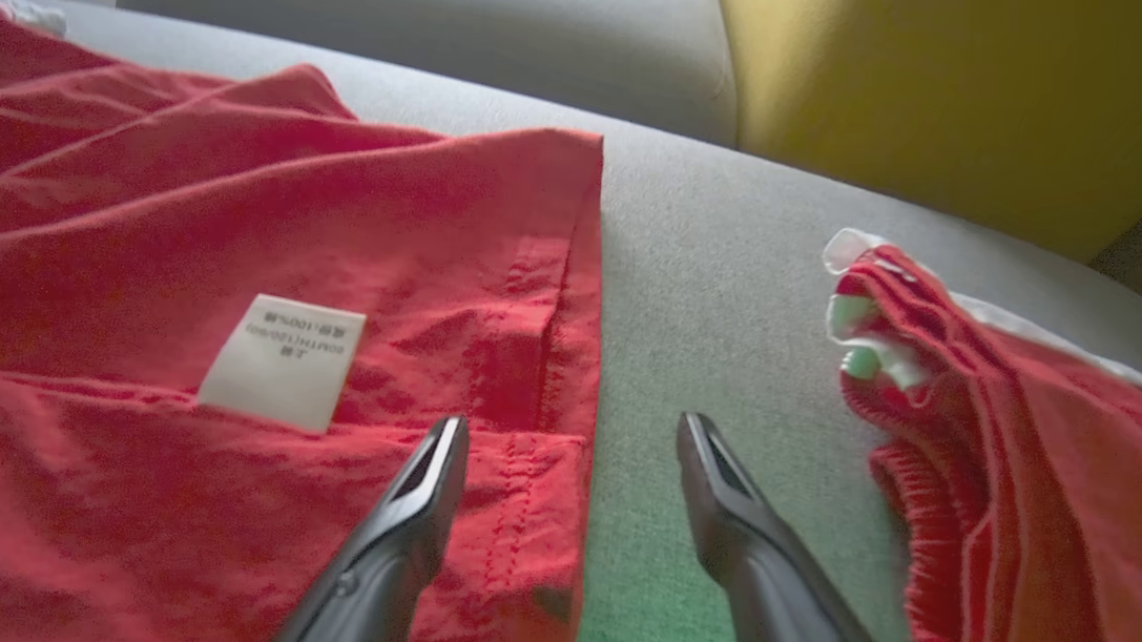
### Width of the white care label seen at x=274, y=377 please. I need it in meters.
0.029 meters

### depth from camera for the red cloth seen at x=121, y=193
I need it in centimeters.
15.5 centimeters

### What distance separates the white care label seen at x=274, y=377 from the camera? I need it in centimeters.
12.3 centimeters

